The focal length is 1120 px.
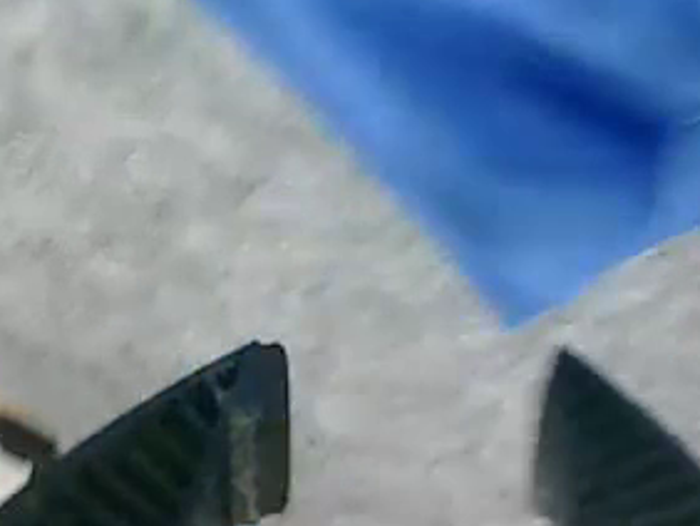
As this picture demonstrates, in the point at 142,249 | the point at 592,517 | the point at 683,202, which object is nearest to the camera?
the point at 592,517

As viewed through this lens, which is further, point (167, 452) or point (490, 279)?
point (490, 279)

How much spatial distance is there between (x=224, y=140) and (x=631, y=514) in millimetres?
104

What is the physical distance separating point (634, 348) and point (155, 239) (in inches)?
3.48

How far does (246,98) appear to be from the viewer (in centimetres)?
17.9

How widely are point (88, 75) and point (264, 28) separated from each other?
32 millimetres

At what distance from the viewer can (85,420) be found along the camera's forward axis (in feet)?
0.776

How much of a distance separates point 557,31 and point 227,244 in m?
0.071

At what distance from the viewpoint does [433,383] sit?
214 mm

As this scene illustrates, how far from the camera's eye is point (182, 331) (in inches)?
8.48

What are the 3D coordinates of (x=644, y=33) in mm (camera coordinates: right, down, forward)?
(43, -34, 161)

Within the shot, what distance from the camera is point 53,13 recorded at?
174 mm

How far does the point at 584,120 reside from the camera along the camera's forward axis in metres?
0.172

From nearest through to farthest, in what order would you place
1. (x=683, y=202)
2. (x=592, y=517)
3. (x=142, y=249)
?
(x=592, y=517), (x=683, y=202), (x=142, y=249)

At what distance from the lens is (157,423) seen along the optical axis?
116mm

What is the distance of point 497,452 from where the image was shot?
0.734 feet

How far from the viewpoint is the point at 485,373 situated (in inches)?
8.28

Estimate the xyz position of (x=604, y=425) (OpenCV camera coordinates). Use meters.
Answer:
(0.026, 0.017, 0.116)

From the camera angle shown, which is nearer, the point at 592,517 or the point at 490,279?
the point at 592,517

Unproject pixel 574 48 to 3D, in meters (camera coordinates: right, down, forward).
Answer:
(0.033, -0.032, 0.164)

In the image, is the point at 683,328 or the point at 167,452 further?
the point at 683,328

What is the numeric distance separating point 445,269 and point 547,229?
2.0 centimetres
